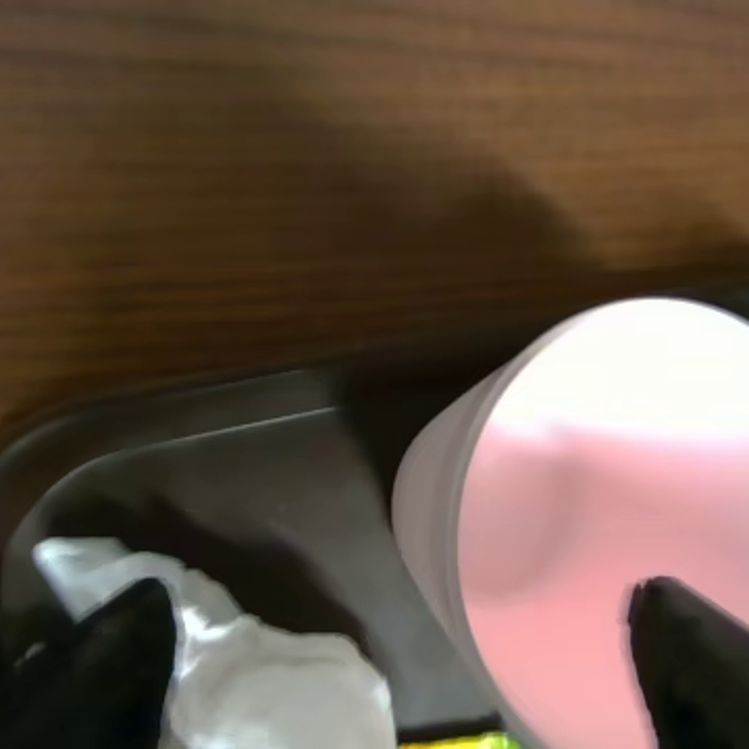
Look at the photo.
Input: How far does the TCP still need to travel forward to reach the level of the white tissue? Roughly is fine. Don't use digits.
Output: two centimetres
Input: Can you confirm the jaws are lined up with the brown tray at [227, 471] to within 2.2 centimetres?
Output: no
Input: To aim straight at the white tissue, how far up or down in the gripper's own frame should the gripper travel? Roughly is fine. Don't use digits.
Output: four centimetres down
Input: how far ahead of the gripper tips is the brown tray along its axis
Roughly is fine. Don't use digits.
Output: seven centimetres
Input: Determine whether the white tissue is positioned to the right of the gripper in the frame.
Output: no
